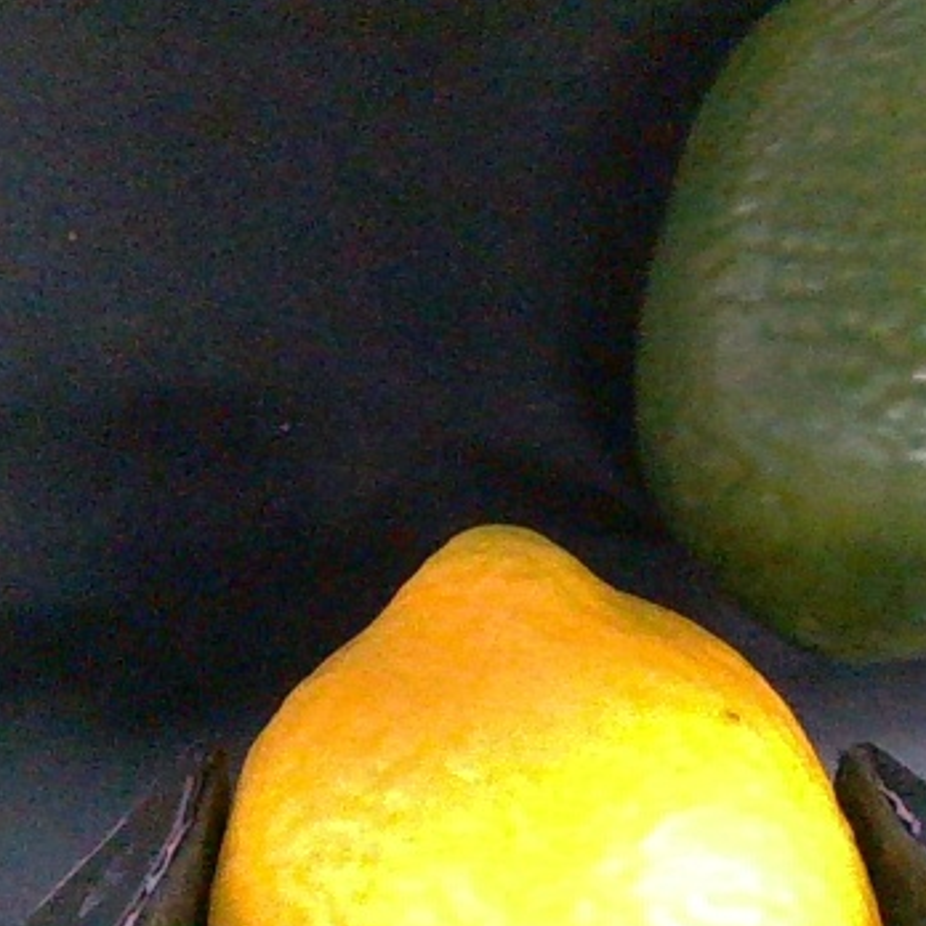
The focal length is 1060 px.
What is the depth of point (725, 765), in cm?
8.3
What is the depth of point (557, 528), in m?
0.151
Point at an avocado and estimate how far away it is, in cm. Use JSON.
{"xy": [922, 283], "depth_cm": 10.3}
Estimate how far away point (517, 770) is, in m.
0.079
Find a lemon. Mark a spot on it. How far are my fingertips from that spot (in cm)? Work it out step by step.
Where the fingertips would meet: pixel (525, 786), depth ≈ 10.0 cm
Lemon: pixel (549, 882), depth ≈ 7.6 cm
Ahead = object depth - fingertip depth = 7.6 - 10.0 = -2.4 cm
Right of the fingertips ≈ 0.0 cm
Down from the fingertips ≈ 0.2 cm
Distance = √(ahead² + right² + down²) = √((-2.4)² + 0.0² + 0.2²) = 2.4 cm
